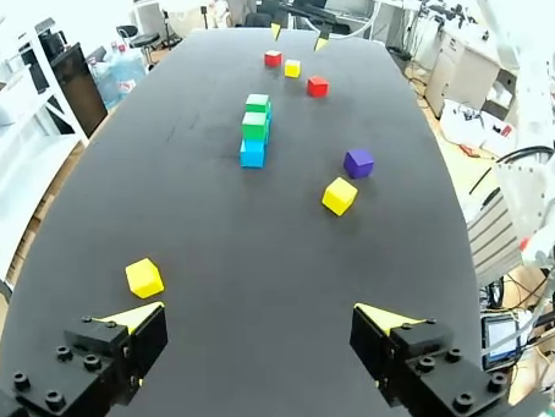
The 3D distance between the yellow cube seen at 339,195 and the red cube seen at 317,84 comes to 27 cm.
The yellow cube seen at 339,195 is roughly 4 cm across.
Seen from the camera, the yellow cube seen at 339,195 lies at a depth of 30 cm.
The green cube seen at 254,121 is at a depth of 34 cm.
